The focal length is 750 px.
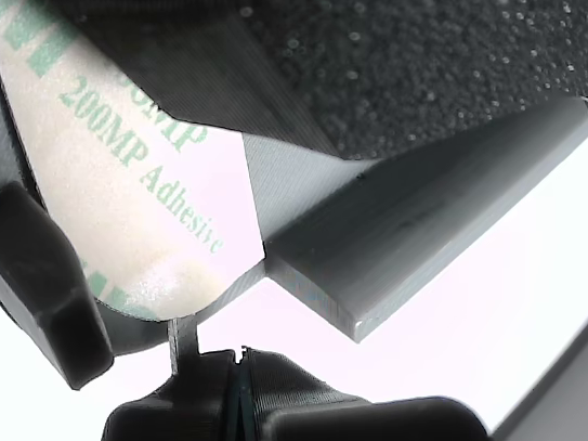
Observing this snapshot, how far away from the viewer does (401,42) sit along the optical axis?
5.7cm

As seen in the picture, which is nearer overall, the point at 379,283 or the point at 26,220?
the point at 26,220

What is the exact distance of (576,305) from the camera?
0.561 metres

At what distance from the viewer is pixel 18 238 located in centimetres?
7.4

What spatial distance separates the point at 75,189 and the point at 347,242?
0.051 m

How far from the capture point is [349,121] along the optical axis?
2.57 inches

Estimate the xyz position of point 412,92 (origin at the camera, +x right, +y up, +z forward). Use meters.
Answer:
(0.010, 0.011, 0.063)

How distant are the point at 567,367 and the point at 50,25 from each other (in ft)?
2.299

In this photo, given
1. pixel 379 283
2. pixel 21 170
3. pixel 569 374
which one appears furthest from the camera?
pixel 569 374

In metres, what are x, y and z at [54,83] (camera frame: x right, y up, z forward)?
(-0.027, 0.015, 0.079)

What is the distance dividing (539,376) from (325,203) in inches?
20.82

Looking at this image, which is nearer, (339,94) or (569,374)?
(339,94)

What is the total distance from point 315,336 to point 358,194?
140 mm

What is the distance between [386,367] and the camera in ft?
1.074

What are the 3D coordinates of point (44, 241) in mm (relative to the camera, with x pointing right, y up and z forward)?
(-26, -2, 73)

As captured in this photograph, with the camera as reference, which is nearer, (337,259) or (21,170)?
(21,170)

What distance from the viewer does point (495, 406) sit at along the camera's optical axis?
0.529m

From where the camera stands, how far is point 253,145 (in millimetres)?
109

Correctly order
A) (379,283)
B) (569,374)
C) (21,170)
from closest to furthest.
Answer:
(21,170), (379,283), (569,374)

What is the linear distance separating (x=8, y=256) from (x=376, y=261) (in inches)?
2.60

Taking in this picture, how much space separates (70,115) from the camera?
83mm

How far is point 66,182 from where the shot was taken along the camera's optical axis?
0.087m

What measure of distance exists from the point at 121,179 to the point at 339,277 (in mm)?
42
